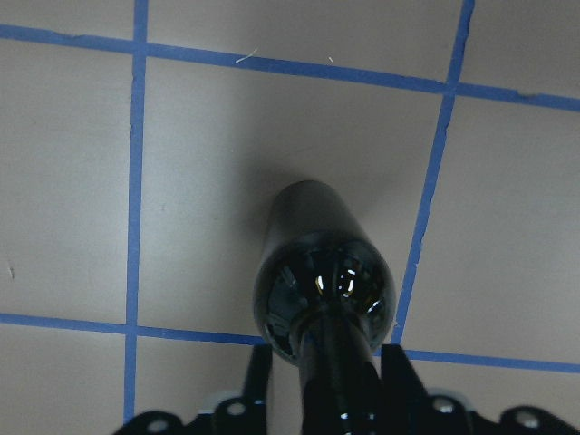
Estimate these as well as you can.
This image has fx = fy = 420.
The spot at (433, 84) and the spot at (299, 236): which of them is farther from the lens?

spot at (433, 84)

Estimate depth: the spot at (246, 288). [m]

0.372

What's farther from the viewpoint: the spot at (281, 269) or the spot at (84, 335)?

spot at (84, 335)

Using depth, how far is the spot at (281, 269) from the spot at (375, 342) (m)?

0.054

Give me the depth of the spot at (375, 342). [m]

0.192

Say the depth of the spot at (333, 269). [m]

0.186

